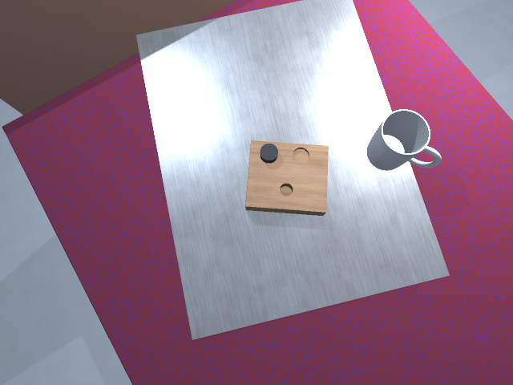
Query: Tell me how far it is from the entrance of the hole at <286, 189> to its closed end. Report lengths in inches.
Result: About 0.8 inches
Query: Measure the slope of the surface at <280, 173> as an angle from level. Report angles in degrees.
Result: About 0°
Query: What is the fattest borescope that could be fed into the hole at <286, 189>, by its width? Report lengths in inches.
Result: About 0.9 inches
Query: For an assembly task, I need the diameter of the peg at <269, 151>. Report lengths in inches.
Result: About 1.2 inches
